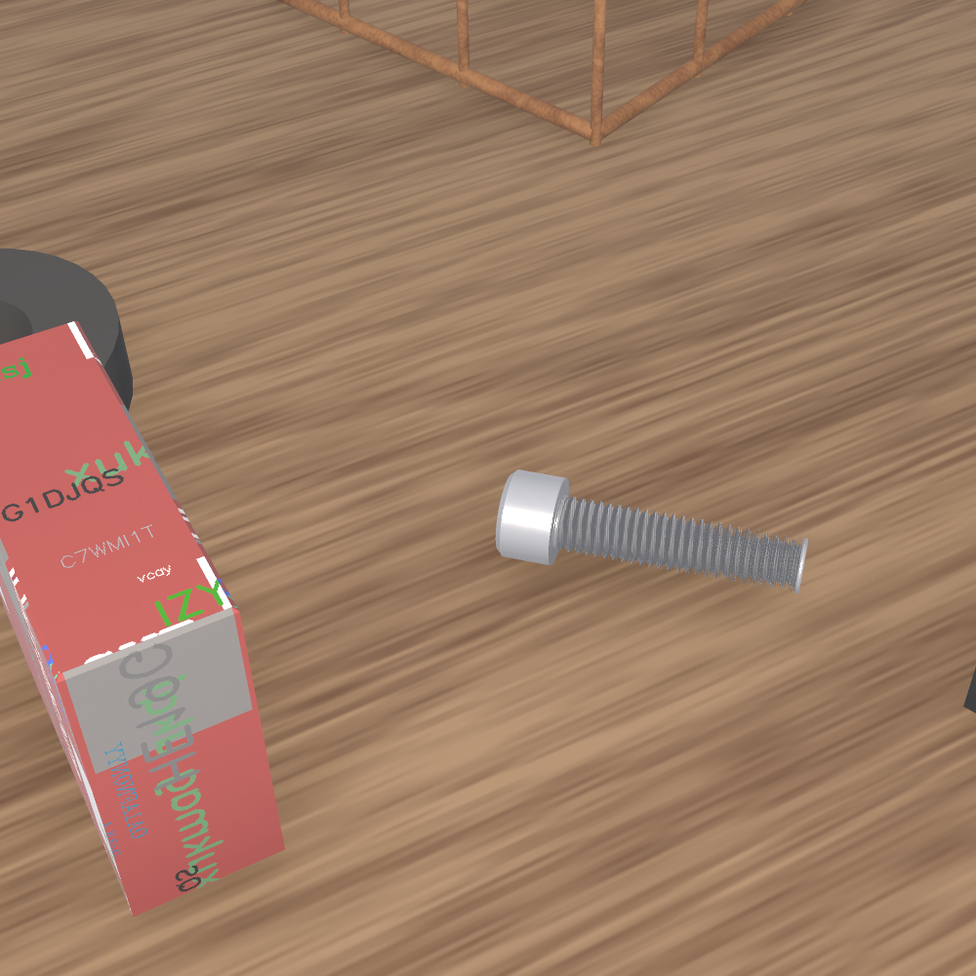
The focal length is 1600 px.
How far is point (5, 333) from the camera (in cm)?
38.3
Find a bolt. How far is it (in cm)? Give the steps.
Position in the image: (633, 536)
Opposite edges: (499, 511), (804, 565)
Span in pixels = √((804 - 499)² + (565 - 511)²) = 310 px
Actual span ≈ 6.2 cm
Distance = focal length × actual span / span in pixels = 1600 × 6.2 / 310 = 32.0 cm
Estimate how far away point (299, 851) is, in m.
0.289
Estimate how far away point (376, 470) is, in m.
0.359
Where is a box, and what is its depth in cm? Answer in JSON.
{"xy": [127, 630], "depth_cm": 23.9}
